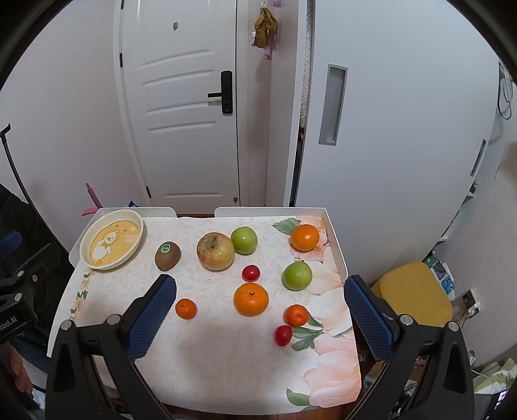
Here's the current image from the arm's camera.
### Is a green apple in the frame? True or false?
True.

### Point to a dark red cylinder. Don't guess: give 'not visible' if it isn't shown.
not visible

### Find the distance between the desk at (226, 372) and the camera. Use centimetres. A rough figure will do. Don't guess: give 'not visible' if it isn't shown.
About 23cm.

